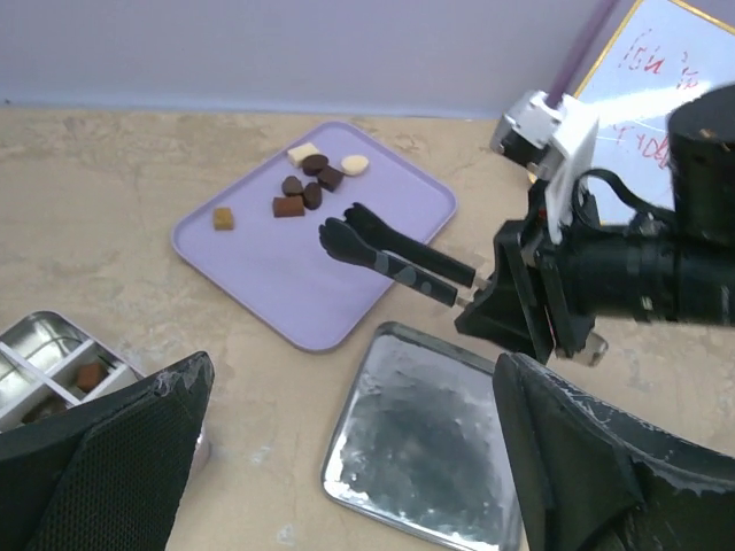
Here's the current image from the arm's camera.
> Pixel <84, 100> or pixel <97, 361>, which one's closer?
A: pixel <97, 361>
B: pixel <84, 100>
A: pixel <97, 361>
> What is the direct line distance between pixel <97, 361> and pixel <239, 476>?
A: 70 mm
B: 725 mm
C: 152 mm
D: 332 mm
C: 152 mm
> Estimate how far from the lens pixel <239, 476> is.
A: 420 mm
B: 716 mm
A: 420 mm
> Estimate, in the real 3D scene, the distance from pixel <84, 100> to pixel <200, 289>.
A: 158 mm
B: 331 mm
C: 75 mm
B: 331 mm
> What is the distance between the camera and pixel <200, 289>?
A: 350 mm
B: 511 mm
B: 511 mm
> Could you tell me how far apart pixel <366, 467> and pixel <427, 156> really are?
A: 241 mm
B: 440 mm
B: 440 mm
